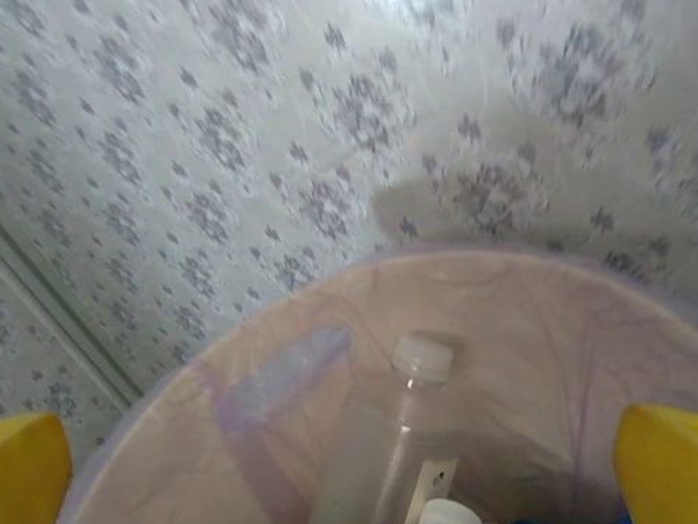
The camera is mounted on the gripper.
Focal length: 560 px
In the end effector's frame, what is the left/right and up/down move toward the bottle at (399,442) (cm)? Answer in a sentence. Adjust 3.1 cm to the right and 14.3 cm down.
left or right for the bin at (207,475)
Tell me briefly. Left for the bin at (207,475).
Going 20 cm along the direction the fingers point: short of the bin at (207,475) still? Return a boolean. false
